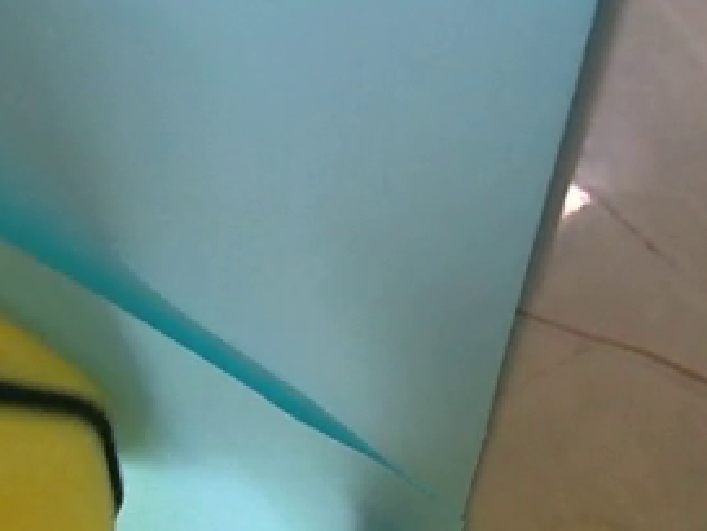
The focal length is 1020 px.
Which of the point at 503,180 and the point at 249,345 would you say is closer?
the point at 503,180

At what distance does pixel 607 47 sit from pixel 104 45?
4.6cm

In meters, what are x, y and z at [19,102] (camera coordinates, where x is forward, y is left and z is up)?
(0.099, 0.033, 0.016)

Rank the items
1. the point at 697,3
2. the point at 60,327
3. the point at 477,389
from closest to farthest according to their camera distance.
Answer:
the point at 697,3 < the point at 477,389 < the point at 60,327

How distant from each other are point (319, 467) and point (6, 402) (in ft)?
0.11

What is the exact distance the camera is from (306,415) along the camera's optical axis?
3.61 inches

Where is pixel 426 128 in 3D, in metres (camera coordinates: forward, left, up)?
(0.070, -0.005, 0.010)

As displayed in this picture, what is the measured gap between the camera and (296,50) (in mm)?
75

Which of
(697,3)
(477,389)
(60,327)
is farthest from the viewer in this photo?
(60,327)

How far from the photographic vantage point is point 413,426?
84 mm

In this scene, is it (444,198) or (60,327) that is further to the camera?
(60,327)

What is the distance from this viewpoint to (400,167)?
73 mm

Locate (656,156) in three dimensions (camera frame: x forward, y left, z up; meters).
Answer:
(0.061, -0.018, 0.007)

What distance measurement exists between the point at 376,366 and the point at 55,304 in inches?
1.74

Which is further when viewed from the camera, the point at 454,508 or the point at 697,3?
the point at 454,508

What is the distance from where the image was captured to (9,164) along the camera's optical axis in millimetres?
105

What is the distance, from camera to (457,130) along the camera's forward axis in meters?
0.07

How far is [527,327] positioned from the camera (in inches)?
2.85

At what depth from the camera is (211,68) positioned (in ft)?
0.27

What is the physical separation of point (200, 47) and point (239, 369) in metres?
0.03

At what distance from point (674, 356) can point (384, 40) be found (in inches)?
1.12

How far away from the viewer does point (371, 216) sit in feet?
0.25

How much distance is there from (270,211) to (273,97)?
0.01 metres
